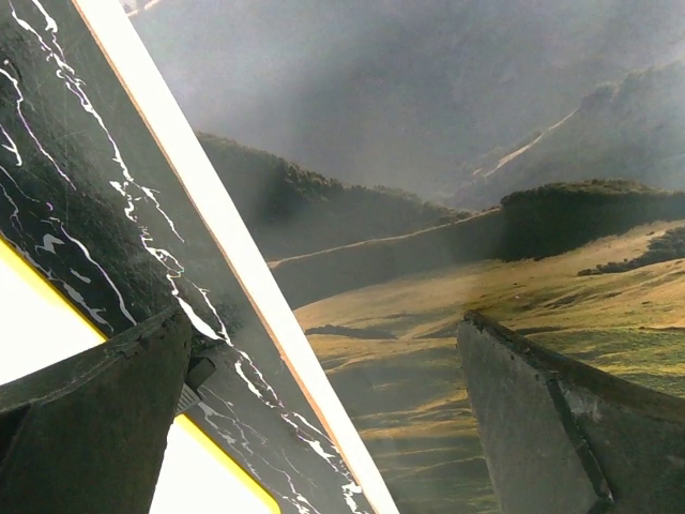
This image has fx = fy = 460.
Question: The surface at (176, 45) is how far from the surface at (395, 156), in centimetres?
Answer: 6.8

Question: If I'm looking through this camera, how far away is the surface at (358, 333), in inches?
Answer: 7.0

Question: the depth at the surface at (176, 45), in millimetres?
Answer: 127

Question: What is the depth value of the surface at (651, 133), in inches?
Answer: 4.1

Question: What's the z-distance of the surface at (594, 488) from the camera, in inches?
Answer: 2.9

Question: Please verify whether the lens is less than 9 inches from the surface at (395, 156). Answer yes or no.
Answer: Yes

